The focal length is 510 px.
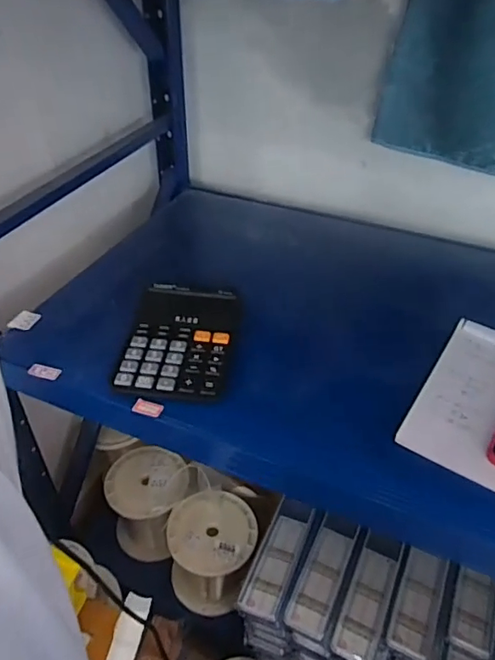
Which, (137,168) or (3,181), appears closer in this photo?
(3,181)

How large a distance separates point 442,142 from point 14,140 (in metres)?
0.60

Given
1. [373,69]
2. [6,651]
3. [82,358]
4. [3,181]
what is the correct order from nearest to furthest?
1. [6,651]
2. [82,358]
3. [3,181]
4. [373,69]

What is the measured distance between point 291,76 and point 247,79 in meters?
0.08

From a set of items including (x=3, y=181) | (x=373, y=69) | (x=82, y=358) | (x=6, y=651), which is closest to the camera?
(x=6, y=651)

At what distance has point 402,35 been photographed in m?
0.71

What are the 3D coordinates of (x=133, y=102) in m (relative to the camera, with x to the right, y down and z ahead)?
(-0.193, -0.384, 0.866)

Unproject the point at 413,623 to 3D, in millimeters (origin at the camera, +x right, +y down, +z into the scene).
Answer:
(219, 386, 676)

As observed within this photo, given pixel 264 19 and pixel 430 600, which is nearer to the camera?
pixel 430 600

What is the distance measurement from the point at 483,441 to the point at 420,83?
0.53 m

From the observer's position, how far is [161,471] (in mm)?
874

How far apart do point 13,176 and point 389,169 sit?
0.59 meters

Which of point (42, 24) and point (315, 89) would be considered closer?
point (42, 24)

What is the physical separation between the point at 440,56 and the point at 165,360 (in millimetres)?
559

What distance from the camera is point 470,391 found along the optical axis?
1.798ft

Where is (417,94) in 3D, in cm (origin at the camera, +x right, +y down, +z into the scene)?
(24.9, -34.5, 75.4)

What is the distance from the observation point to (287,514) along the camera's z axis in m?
0.78

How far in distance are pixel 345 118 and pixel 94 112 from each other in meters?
0.40

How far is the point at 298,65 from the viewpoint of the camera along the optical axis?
0.82m

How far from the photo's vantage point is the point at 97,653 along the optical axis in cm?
54.6

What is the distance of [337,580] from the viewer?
2.348 feet

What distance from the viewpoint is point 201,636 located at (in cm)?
91.3

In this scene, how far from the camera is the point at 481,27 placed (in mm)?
642
